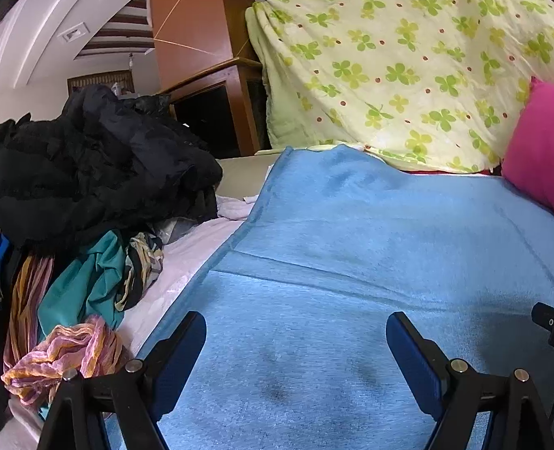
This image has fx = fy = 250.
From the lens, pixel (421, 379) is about 6.2 cm away.
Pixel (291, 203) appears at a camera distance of 53.4 cm.
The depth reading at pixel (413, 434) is 10.8 cm.
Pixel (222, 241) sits 46.3 cm from the camera.
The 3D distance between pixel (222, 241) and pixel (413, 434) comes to 42.3 cm.
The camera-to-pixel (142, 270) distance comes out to 36.9 cm.
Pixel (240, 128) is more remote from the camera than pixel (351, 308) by 63.7 cm.
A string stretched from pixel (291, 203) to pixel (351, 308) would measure 32.4 cm.
